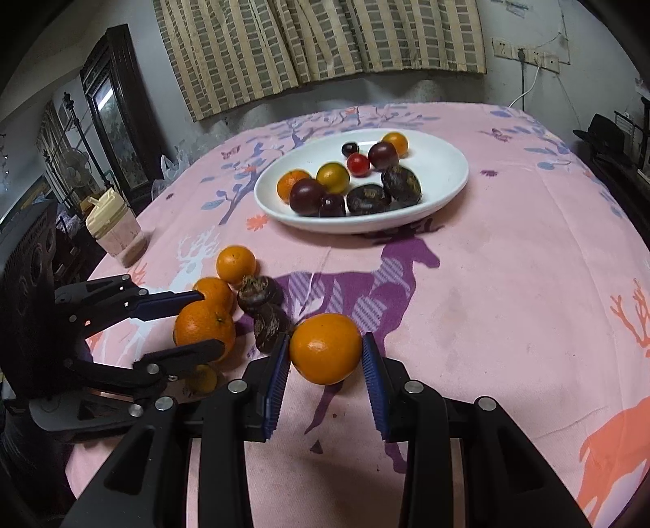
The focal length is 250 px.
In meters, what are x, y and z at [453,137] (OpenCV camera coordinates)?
(0.221, -0.243, 0.346)

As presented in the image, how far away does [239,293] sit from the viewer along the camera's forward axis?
0.639 feet

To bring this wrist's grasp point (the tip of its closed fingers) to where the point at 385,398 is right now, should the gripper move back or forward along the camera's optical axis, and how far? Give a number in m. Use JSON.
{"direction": "back", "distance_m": 0.055}

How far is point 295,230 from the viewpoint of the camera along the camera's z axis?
10.15 inches

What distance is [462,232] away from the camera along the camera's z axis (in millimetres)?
199

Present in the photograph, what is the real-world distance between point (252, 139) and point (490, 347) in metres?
0.664

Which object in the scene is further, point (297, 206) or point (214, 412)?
point (297, 206)

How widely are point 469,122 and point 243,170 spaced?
47.5cm

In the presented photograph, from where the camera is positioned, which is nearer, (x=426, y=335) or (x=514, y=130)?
(x=426, y=335)

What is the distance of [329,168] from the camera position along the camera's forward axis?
0.255 metres

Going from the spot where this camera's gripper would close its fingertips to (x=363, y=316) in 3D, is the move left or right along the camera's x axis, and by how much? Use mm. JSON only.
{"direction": "right", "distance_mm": 25}

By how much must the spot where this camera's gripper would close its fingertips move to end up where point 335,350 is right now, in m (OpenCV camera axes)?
(0.003, -0.004, -0.022)

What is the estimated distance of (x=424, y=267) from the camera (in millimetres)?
187

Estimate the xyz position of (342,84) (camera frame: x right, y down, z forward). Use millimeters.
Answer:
(69, -840, 854)

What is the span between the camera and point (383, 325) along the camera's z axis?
0.540 ft

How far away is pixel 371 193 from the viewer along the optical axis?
0.226 meters

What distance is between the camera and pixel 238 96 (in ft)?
3.117

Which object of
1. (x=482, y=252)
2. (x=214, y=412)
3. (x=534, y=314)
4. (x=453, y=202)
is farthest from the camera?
(x=453, y=202)

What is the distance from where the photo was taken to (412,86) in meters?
0.778

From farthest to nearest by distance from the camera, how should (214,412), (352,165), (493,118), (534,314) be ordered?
(493,118) → (352,165) → (534,314) → (214,412)

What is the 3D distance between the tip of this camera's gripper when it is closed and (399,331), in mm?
56

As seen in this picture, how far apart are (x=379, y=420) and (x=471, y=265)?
0.150 m

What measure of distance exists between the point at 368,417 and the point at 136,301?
0.174 meters

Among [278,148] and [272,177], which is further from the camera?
[278,148]

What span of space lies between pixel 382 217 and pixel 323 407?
0.142 meters

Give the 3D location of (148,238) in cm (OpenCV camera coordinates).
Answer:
(-32.1, -6.9, 36.4)

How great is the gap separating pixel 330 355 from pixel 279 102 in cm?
125.8
